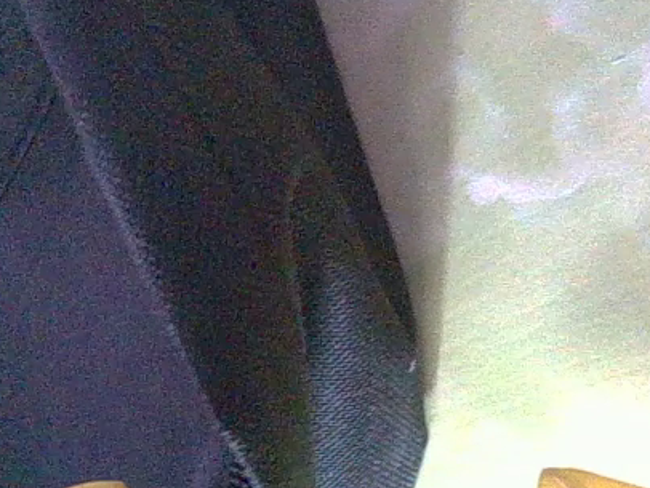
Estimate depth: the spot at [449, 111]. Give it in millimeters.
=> 111 millimeters
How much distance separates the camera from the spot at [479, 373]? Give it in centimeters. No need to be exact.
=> 13 centimeters
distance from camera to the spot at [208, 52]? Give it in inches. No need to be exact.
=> 4 inches
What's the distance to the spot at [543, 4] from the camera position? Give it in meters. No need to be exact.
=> 0.09 meters
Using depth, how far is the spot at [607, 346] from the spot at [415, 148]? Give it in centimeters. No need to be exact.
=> 5 centimeters
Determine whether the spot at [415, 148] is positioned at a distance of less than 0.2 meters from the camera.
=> Yes
